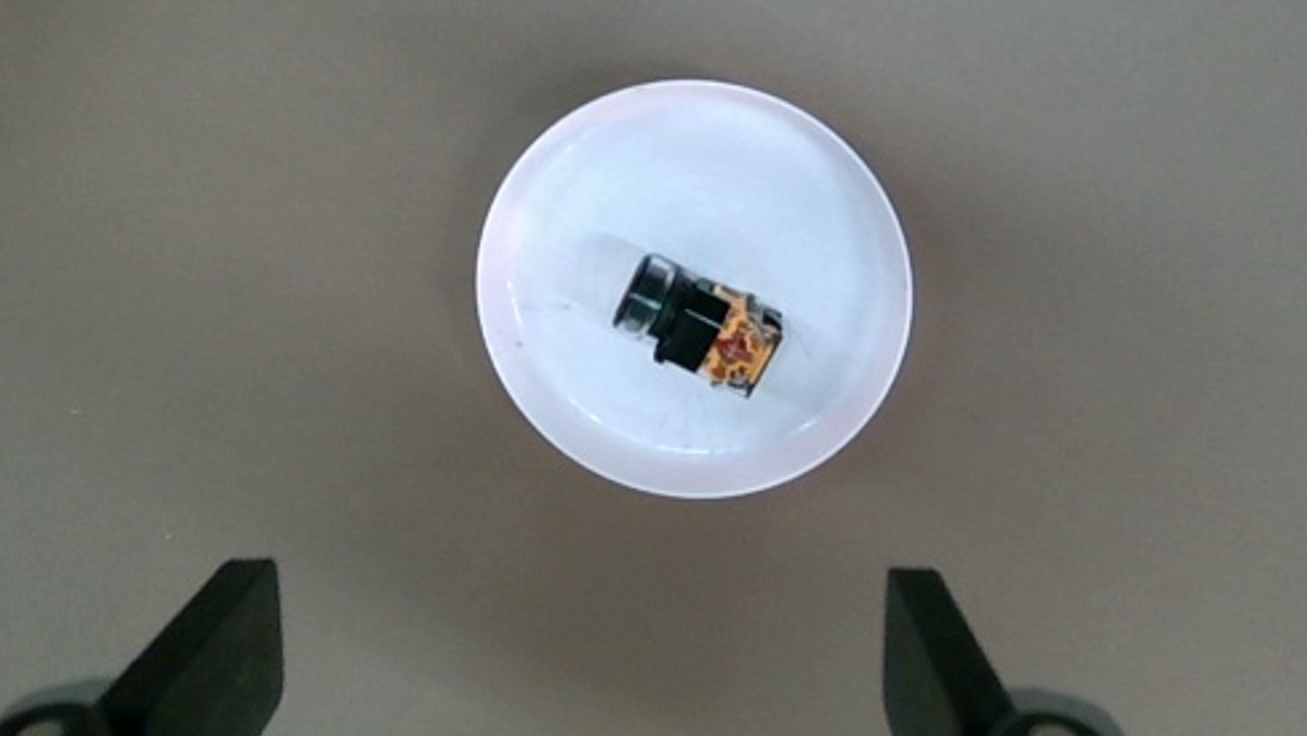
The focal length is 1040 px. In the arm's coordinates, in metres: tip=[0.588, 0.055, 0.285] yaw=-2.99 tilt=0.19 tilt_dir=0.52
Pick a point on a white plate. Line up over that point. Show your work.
White plate: pixel (721, 180)
Going straight down, the gripper lands at: (743, 237)
Gap right in the picture ≈ -0.008 m
Gap up in the picture ≈ 0.025 m
Picture right, in the arm's axes = (cos(yaw), sin(yaw)) = (cos(-2.99), sin(-2.99)) = (-0.989, -0.151)
Picture up, in the arm's axes = (-sin(yaw), cos(yaw)) = (0.151, -0.989)
Move = gap right × picture right + gap up × picture up = -0.008 × (-0.989, -0.151) + 0.025 × (0.151, -0.989) = (0.012, -0.024) m
New position = tip + move = (0.588, 0.055) + (0.012, -0.024) = (0.600, 0.031) m
Distance to move = √(0.012² + (-0.024)²) = 0.027 m
Lined up before moving (within 0.02 m)? 0.027 ≥ 0.02, so no
